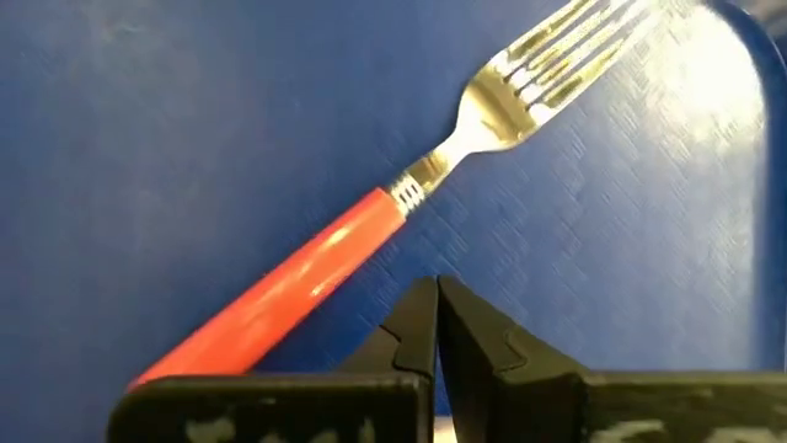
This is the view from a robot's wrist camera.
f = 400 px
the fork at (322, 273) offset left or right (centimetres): 3 to the left
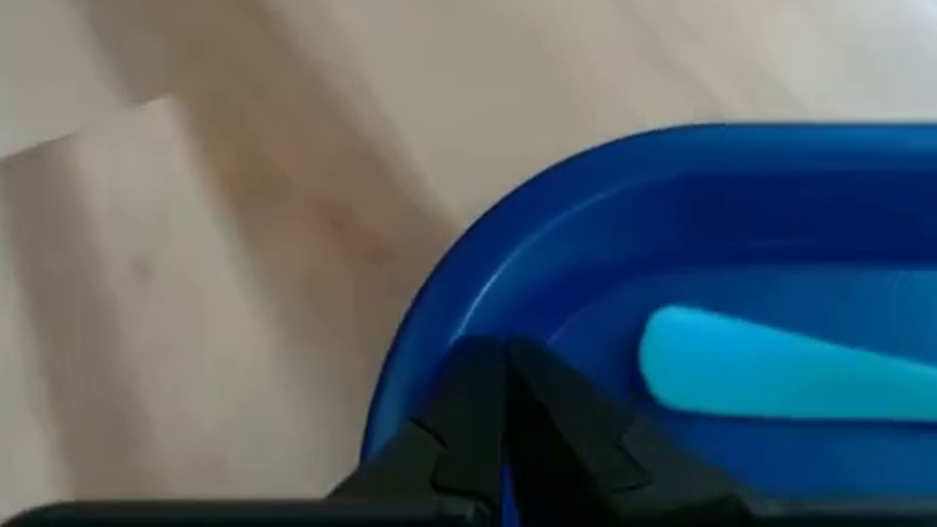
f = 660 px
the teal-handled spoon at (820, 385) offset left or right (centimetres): 6 to the right
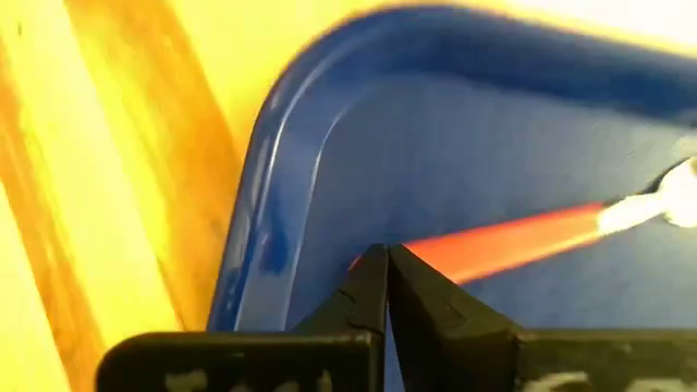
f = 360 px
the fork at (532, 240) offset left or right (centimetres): 6 to the right
